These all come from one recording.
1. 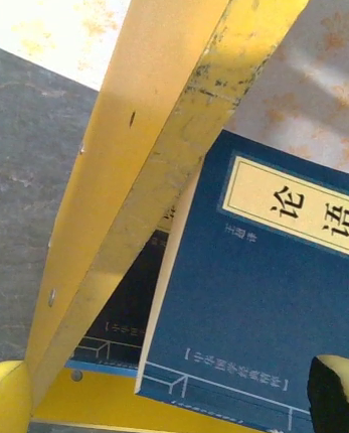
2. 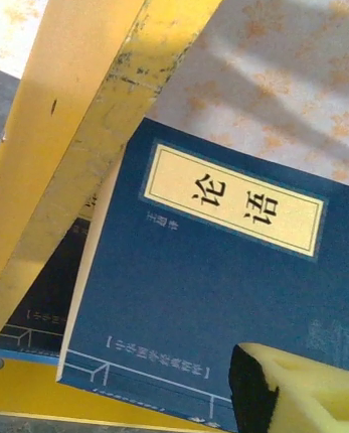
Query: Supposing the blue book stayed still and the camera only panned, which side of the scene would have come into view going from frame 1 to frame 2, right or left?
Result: right
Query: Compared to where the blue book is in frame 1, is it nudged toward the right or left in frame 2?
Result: left
